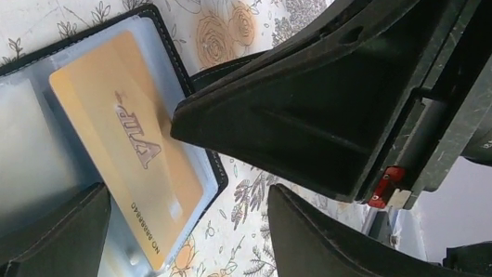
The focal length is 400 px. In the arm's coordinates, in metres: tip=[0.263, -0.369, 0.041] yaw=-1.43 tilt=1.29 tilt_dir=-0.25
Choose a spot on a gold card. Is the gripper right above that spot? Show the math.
Gold card: at (104, 88)
Where the gripper would land: (148, 193)
Error right in the image ≈ -0.025 m
Error up in the image ≈ 0.037 m
Image right, in the arm's axes = (cos(yaw), sin(yaw)) = (cos(-1.43), sin(-1.43)) = (0.140, -0.990)
Image up, in the arm's axes = (-sin(yaw), cos(yaw)) = (0.990, 0.140)
Move = error right × image right + error up × image up = -0.025 × (0.140, -0.990) + 0.037 × (0.990, 0.140) = (0.033, 0.030) m
Goal = tip + move = (0.263, -0.369) + (0.033, 0.030) = (0.296, -0.339) m
Distance to move = √(0.033² + 0.030²) = 0.045 m
Lined up (within 0.02 m)? 0.045 ≥ 0.02, so no
